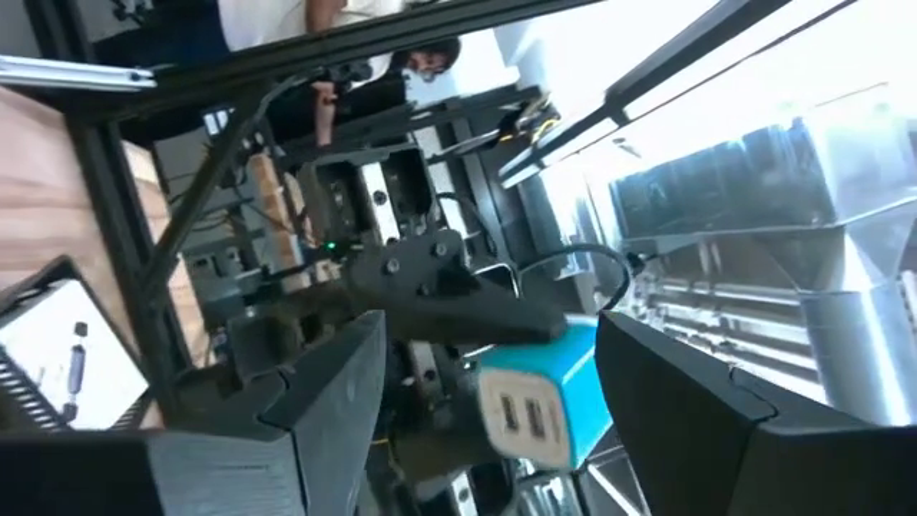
Q1. I'd like the distance from the camera to the charger. I need it in metres. Digits only.
A1. 0.122

Q2. From the wrist camera's point of view, how high or low is the charger relative to the gripper's aim? I need it in metres.
A2. down 0.019

Q3. Left of the end effector or right of it, where's the charger?
A3. right

